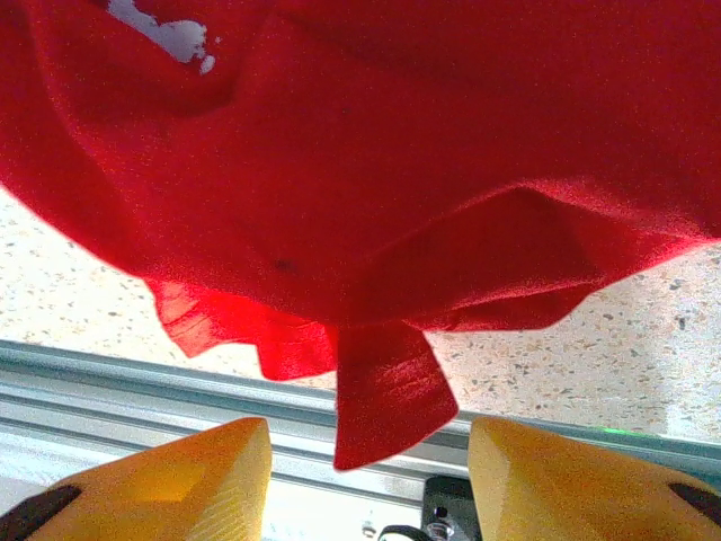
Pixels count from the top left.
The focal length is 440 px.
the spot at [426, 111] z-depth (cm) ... 11
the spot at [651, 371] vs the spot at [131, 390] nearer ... spot at [651, 371]
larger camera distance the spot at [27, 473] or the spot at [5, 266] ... spot at [27, 473]
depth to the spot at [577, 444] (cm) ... 8
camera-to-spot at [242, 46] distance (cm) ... 12
